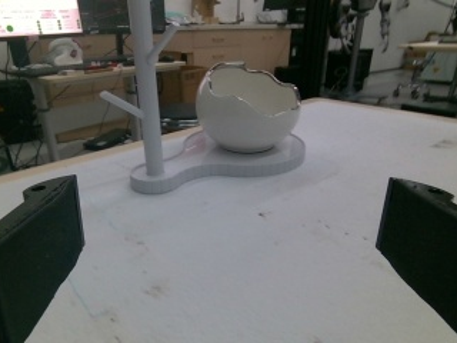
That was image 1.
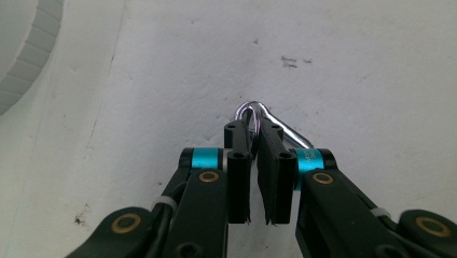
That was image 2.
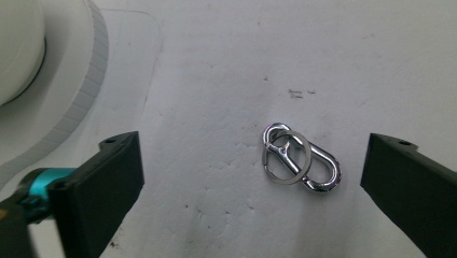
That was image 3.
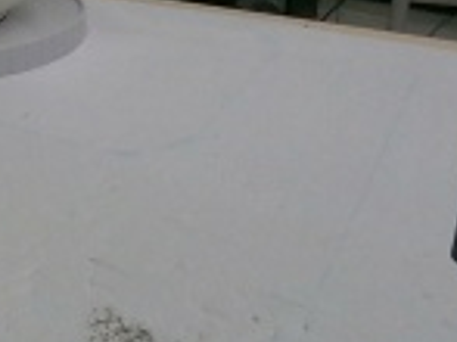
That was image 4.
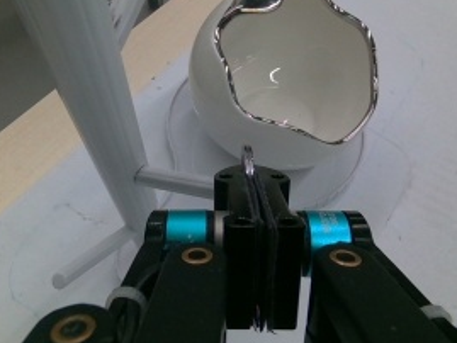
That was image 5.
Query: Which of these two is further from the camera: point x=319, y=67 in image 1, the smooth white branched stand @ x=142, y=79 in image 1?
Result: point x=319, y=67 in image 1
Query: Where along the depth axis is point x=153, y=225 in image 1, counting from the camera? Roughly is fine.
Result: 0.27 meters
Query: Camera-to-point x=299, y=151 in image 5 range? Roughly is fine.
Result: 0.23 meters
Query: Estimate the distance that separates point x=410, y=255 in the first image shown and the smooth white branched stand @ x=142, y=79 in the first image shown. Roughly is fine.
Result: 0.27 meters
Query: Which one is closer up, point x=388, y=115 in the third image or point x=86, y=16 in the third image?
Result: point x=388, y=115 in the third image
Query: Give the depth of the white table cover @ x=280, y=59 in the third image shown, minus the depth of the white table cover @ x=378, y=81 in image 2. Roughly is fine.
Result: 0.03 meters
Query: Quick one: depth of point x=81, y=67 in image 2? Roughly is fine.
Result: 0.13 meters
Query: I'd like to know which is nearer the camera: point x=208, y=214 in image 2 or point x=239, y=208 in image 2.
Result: point x=208, y=214 in image 2
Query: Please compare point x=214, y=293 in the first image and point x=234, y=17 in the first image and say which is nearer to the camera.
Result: point x=214, y=293 in the first image
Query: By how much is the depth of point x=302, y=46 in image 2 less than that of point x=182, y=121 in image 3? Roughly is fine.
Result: 0.03 meters
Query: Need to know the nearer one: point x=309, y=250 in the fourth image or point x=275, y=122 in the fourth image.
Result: point x=309, y=250 in the fourth image
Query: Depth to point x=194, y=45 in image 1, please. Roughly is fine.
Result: 2.78 meters
